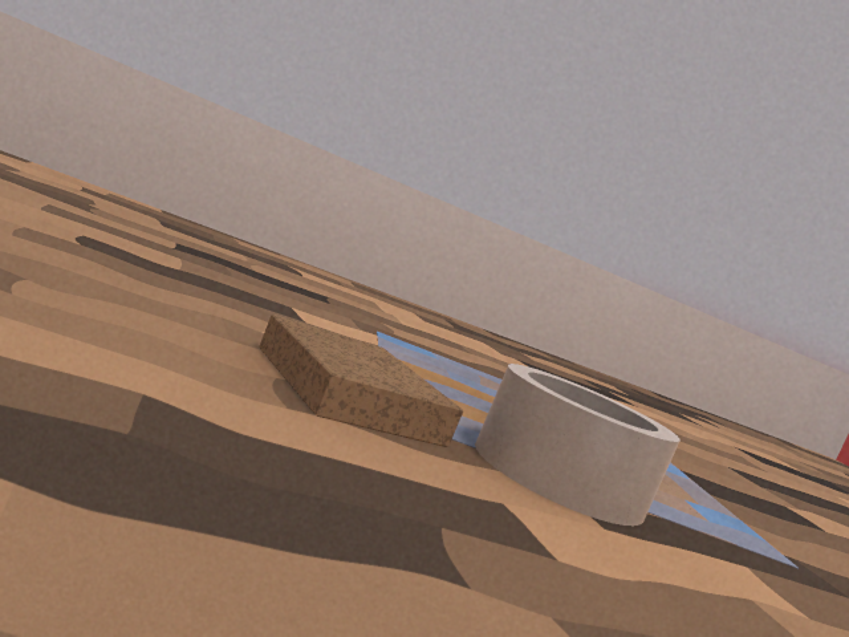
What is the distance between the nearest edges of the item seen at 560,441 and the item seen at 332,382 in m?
0.02
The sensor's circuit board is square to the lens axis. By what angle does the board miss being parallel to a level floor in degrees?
84
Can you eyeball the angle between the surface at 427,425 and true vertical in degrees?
0
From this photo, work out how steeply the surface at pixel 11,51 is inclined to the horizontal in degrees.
90
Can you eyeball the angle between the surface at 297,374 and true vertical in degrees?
0
